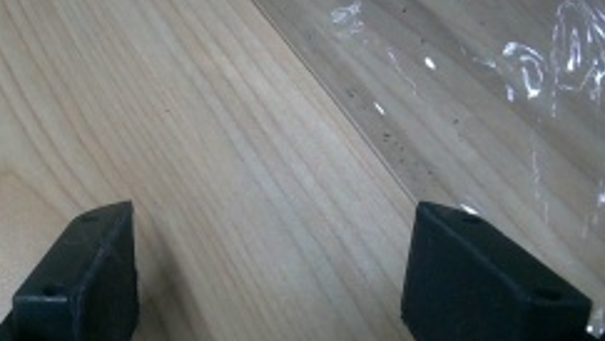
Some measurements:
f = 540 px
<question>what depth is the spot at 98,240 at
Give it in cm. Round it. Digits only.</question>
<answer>8</answer>
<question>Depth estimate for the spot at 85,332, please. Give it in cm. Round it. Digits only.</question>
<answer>6</answer>
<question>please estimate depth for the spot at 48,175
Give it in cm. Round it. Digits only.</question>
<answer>12</answer>
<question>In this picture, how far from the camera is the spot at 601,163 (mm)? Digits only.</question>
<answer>138</answer>
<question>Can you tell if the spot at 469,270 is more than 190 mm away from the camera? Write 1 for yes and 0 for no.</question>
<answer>0</answer>
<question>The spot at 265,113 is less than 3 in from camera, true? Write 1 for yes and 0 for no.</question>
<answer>0</answer>
